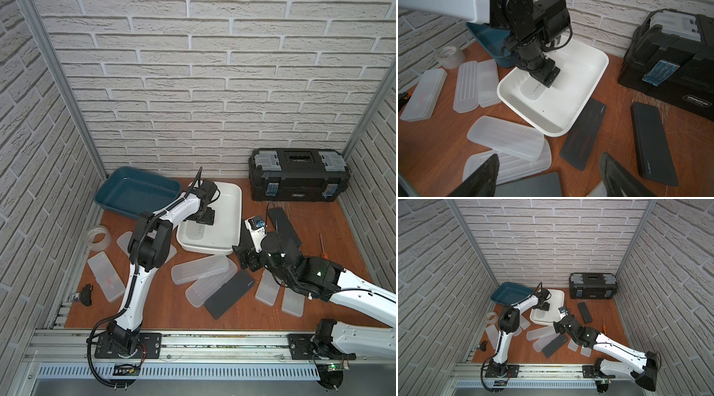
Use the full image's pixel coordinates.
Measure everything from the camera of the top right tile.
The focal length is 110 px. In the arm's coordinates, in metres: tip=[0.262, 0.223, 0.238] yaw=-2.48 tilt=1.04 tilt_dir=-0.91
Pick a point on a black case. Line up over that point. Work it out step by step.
Black case: pixel (584, 134)
Where the gripper would land: (550, 169)
Gap right in the image ~ 0.094 m
Gap up in the image ~ 0.077 m
Image right, in the arm's axes = (cos(yaw), sin(yaw)) = (cos(-2.48), sin(-2.48)) = (-0.789, -0.614)
Image up, in the arm's axes = (-sin(yaw), cos(yaw)) = (0.614, -0.789)
Move = gap right * image right + gap up * image up = 0.094 * (-0.789, -0.614) + 0.077 * (0.614, -0.789) = (-0.027, -0.118) m
Goal = tip + move = (0.262, 0.223) + (-0.027, -0.118) = (0.235, 0.105) m
Length of the move = sqrt((-0.027)**2 + (-0.118)**2) = 0.121 m
Lined up already (within 0.02 m)? 0.121 >= 0.02, so no
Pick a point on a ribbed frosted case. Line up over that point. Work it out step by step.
Ribbed frosted case: pixel (521, 163)
Where the gripper would land: (550, 169)
Gap right in the image ~ -0.075 m
Gap up in the image ~ 0.011 m
Image right, in the arm's axes = (cos(yaw), sin(yaw)) = (cos(-2.48), sin(-2.48)) = (-0.789, -0.614)
Image up, in the arm's axes = (-sin(yaw), cos(yaw)) = (0.614, -0.789)
Move = gap right * image right + gap up * image up = -0.075 * (-0.789, -0.614) + 0.011 * (0.614, -0.789) = (0.066, 0.037) m
Goal = tip + move = (0.262, 0.223) + (0.066, 0.037) = (0.328, 0.260) m
Length of the move = sqrt(0.066**2 + 0.037**2) = 0.076 m
Lined up already (within 0.02 m)? 0.076 >= 0.02, so no
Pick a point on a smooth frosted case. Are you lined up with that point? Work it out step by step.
Smooth frosted case: pixel (507, 136)
Where the gripper would land: (550, 169)
Gap right in the image ~ -0.120 m
Gap up in the image ~ 0.072 m
Image right, in the arm's axes = (cos(yaw), sin(yaw)) = (cos(-2.48), sin(-2.48)) = (-0.789, -0.614)
Image up, in the arm's axes = (-sin(yaw), cos(yaw)) = (0.614, -0.789)
Move = gap right * image right + gap up * image up = -0.120 * (-0.789, -0.614) + 0.072 * (0.614, -0.789) = (0.139, 0.017) m
Goal = tip + move = (0.262, 0.223) + (0.139, 0.017) = (0.401, 0.240) m
Length of the move = sqrt(0.139**2 + 0.017**2) = 0.140 m
Lined up (within 0.02 m)? 0.140 >= 0.02, so no
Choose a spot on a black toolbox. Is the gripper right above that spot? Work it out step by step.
Black toolbox: pixel (671, 50)
Where the gripper would land: (550, 169)
Gap right in the image ~ 0.293 m
Gap up in the image ~ 0.225 m
Image right, in the arm's axes = (cos(yaw), sin(yaw)) = (cos(-2.48), sin(-2.48)) = (-0.789, -0.614)
Image up, in the arm's axes = (-sin(yaw), cos(yaw)) = (0.614, -0.789)
Move = gap right * image right + gap up * image up = 0.293 * (-0.789, -0.614) + 0.225 * (0.614, -0.789) = (-0.093, -0.357) m
Goal = tip + move = (0.262, 0.223) + (-0.093, -0.357) = (0.169, -0.134) m
Length of the move = sqrt((-0.093)**2 + (-0.357)**2) = 0.369 m
Lined up (within 0.02 m)? 0.369 >= 0.02, so no
